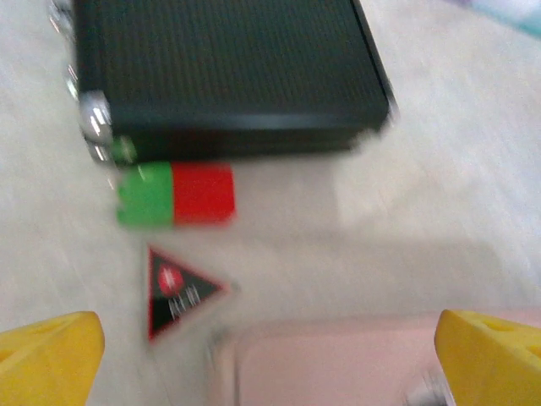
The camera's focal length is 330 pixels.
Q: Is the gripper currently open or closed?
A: The gripper is open, with its two yellow fingers set wide apart.
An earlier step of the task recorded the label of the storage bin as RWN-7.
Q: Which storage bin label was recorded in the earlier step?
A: The recorded storage bin label was RWN-7.
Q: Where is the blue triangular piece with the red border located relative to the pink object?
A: The triangular piece is black rather than blue, and it lies above and to the left of the pink object in the image.
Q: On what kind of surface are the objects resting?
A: The objects are resting on a pale, whitish-grey surface with a faintly mottled appearance.
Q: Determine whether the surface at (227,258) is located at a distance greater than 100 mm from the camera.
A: Yes.
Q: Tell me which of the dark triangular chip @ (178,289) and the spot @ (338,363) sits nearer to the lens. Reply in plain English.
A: The spot @ (338,363) is closer to the camera.
